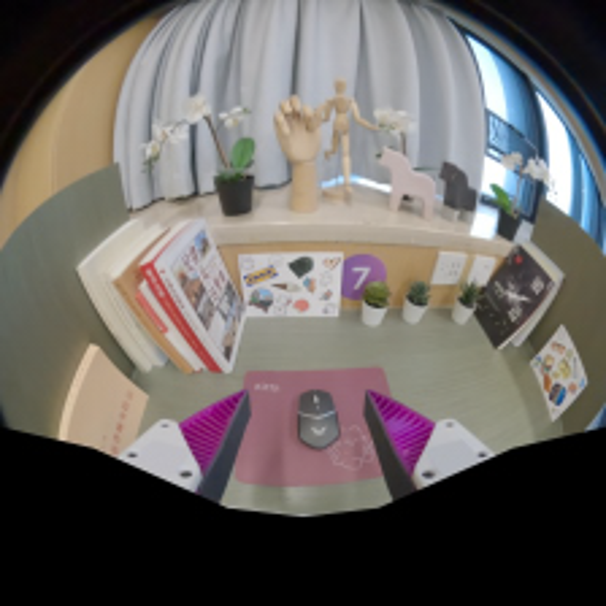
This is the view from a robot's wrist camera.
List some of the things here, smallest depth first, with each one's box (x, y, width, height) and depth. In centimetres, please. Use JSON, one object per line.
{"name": "red book", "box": [141, 222, 81, 151], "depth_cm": 29.4}
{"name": "dark red mouse pad", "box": [235, 368, 155, 119], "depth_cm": 30.5}
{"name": "black computer mouse", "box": [298, 390, 43, 59], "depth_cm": 31.7}
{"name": "wooden hand model", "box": [273, 95, 49, 119], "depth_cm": 36.0}
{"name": "wooden mannequin figure", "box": [322, 78, 57, 122], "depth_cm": 39.3}
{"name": "white orchid plant", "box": [373, 108, 44, 46], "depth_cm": 40.5}
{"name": "small potted plant", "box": [208, 108, 46, 108], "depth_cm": 42.2}
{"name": "white orchid plant", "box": [143, 95, 111, 86], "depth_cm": 42.5}
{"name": "black horse figurine", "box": [438, 162, 38, 52], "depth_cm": 43.9}
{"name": "pink horse figurine", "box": [379, 149, 57, 70], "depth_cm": 45.1}
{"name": "small potted plant", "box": [452, 281, 30, 44], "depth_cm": 48.5}
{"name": "small potted plant", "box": [363, 281, 29, 46], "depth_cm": 49.5}
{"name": "purple round sticker", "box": [341, 254, 46, 46], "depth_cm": 49.9}
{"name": "small potted plant", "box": [403, 281, 27, 44], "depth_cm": 50.1}
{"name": "sticker sheet", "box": [238, 252, 106, 65], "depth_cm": 50.4}

